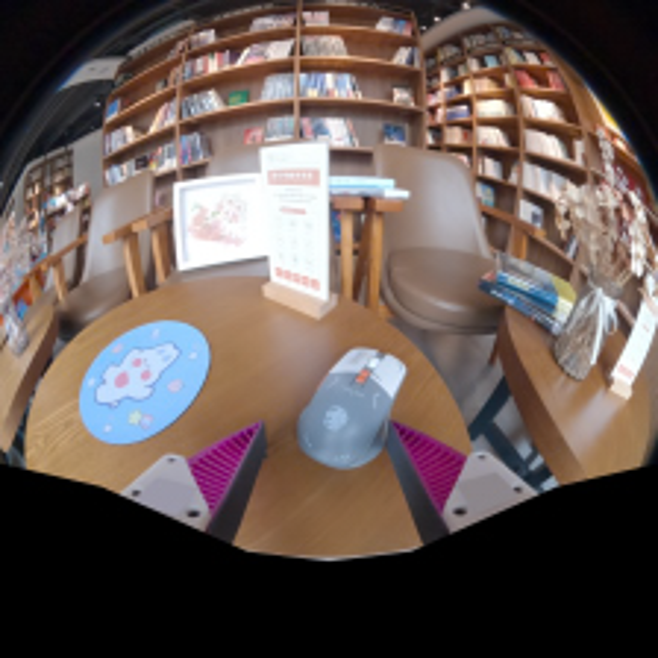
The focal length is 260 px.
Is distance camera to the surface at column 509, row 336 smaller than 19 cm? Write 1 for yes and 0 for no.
0

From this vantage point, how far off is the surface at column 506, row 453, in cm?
approximately 56.4 cm

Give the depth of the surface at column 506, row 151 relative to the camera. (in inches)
approximately 57.1 in

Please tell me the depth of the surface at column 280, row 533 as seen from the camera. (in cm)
approximately 13.1 cm

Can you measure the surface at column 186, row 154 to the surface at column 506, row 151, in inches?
approximately 106.2 in

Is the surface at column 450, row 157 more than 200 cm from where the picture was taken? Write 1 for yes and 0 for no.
0

